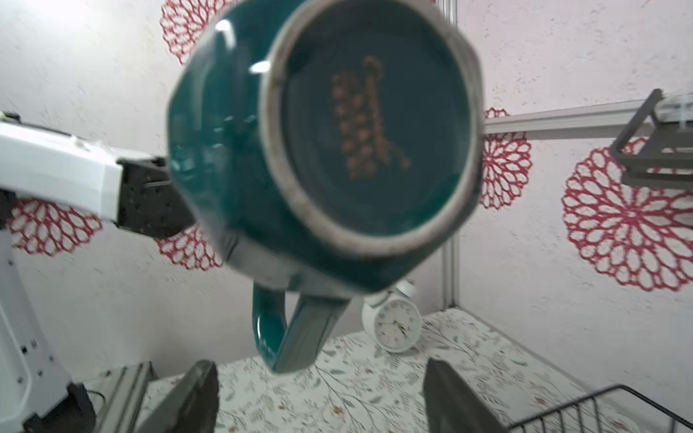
[request] What's the depth of the point at (71, 296) in this frame, in inches? No need to be exact. Number only.
[reply] 24
[request] Need the closer of the point at (584, 59) and the point at (684, 40) to the camera.
[reply] point at (684, 40)
[request] Distance of the point at (124, 280) from the lens, in inches? No need to be exact. Number only.
[reply] 25
[request] Of the point at (407, 17) and the point at (58, 263), which one is farther from the camera?
[reply] point at (58, 263)
[request] Compute the norm of the vector from the point at (58, 263) to the point at (206, 335). Measure in inches. No need to be exact. Number only.
[reply] 13
[request] How far does the camera sit from the point at (206, 335), in inches? No need to be exact. Number only.
[reply] 29
[request] Find the real distance, not the image one, between the point at (684, 40) and the point at (124, 280). Measure in inches. No need to be exact. Number only.
[reply] 38
